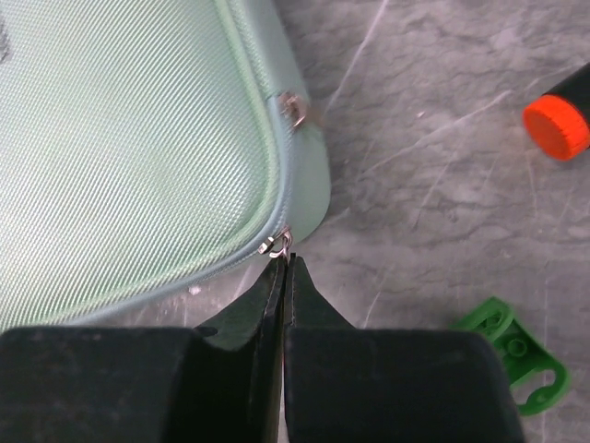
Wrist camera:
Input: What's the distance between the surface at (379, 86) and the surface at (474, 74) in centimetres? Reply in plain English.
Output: Somewhere around 5.1 cm.
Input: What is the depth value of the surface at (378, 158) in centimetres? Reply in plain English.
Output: About 20.7 cm.
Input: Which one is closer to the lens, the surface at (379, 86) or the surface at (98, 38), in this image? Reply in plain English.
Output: The nearer one is the surface at (98, 38).
